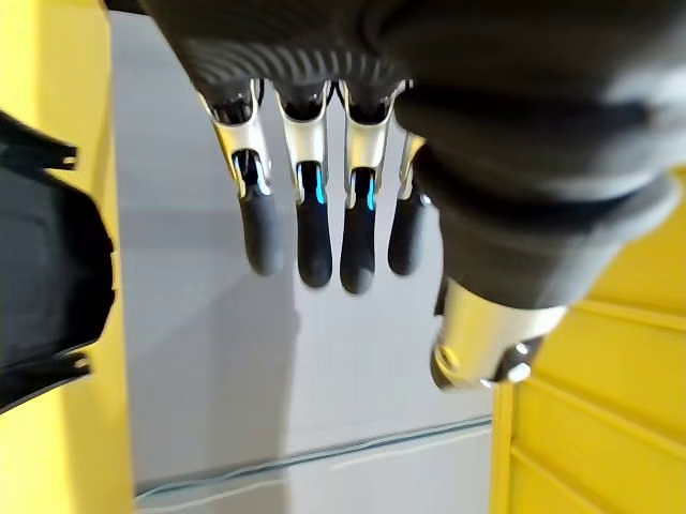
What's the depth of point (317,436) in this frame? I need it in mm. Roughly is fine. Answer in JSON.
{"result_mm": 812}
Work out which of point (450,408) and point (26,151) is closer to the camera. Answer in JSON.
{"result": "point (26,151)"}
If I'm looking through this camera, how far away is point (447,381)? I need it in mm. Roughly is fine. Answer in JSON.
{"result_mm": 130}
Okay, point (488,227) versus point (167,388): which one's closer to the camera? Answer in JSON.
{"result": "point (488,227)"}
Depth to point (565,233), please. I need it in mm. Roughly is fine. Answer in JSON.
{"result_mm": 56}
Between point (488,227) and point (565,233), what's the distance? I need it in mm. Roughly is fine. Answer in JSON.
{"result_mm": 12}
What is the distance between point (167,388) and point (317,436), measured point to point? I need it in mm. Roughly is fine. Answer in JSON.
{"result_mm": 370}
